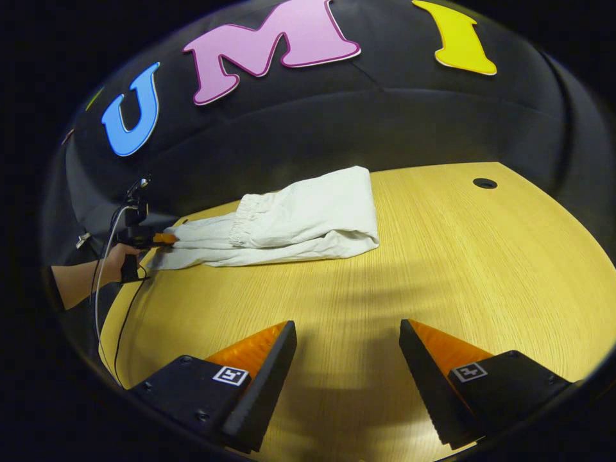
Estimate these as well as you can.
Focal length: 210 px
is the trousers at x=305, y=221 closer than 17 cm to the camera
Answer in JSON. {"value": false}
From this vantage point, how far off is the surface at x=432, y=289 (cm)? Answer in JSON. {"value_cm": 18.3}
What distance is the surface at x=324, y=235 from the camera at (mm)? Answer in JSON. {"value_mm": 292}
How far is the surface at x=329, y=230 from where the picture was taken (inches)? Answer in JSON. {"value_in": 11.1}
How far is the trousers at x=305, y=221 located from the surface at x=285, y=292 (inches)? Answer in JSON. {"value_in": 4.7}
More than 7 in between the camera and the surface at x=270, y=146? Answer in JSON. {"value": true}
